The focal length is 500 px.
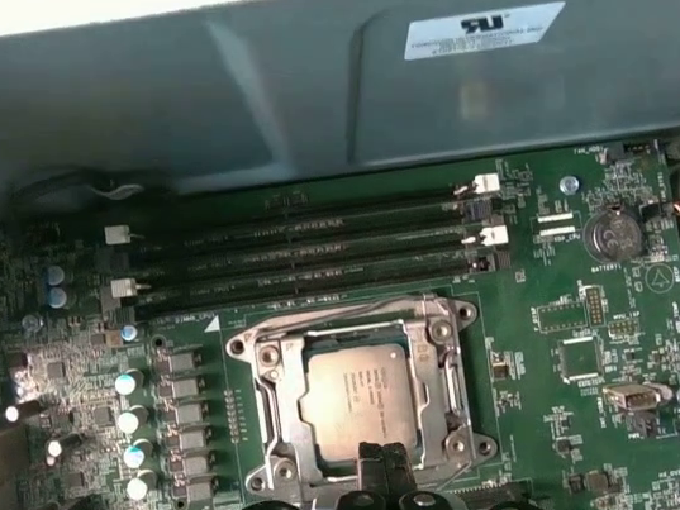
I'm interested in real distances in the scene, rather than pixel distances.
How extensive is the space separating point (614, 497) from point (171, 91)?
22.3 cm

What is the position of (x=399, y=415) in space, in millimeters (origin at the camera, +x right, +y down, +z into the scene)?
(24, 63, 195)

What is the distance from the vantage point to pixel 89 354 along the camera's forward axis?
0.674 ft

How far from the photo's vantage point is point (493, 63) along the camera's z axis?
0.391 ft

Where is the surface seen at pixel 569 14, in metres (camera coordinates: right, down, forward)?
(0.046, -0.048, 0.099)

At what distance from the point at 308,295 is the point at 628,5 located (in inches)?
5.61

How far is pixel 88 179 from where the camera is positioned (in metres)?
0.173

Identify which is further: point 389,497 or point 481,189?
point 481,189

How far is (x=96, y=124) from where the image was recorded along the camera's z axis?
0.434ft

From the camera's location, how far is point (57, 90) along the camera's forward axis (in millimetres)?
110

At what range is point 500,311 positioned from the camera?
20.6 centimetres

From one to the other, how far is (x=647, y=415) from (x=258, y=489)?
0.524 feet

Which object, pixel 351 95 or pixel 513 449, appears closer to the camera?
pixel 351 95

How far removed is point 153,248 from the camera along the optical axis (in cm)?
20.6

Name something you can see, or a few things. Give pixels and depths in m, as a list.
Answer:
- motherboard (581,463): 0.201 m

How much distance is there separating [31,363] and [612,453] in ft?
0.796

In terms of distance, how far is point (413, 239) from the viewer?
0.674 ft

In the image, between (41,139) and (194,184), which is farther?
(194,184)
